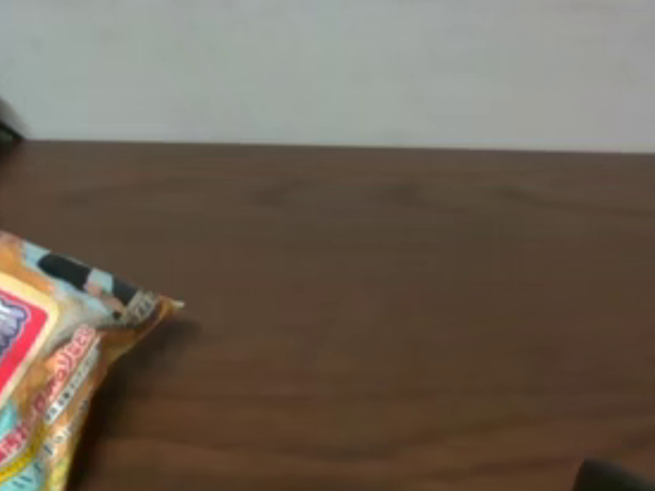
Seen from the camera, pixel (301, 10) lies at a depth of 21.3in.
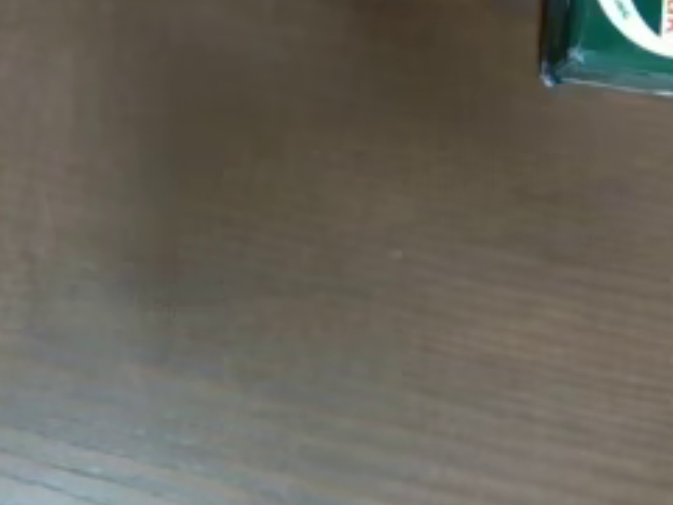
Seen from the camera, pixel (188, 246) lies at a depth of 11.0in.
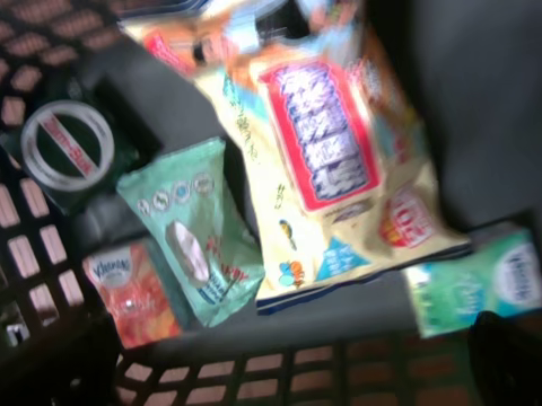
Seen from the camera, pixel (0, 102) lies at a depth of 9.4in.
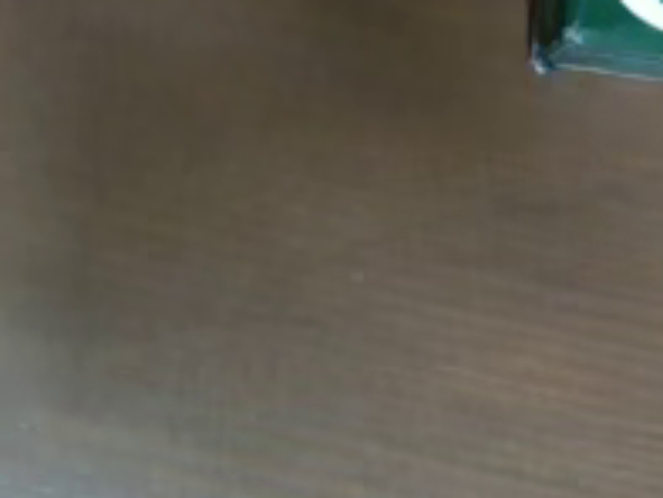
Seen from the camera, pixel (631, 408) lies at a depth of 11.7in.
